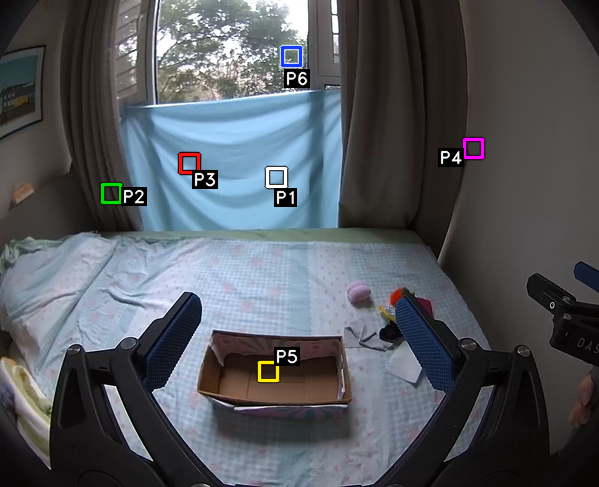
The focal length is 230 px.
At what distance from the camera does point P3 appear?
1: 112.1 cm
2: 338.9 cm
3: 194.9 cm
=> 1
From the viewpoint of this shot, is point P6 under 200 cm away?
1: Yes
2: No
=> 1
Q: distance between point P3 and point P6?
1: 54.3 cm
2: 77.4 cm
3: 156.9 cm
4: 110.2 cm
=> 2
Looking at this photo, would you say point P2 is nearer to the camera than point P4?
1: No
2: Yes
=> 1
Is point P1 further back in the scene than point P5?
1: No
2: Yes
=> 2
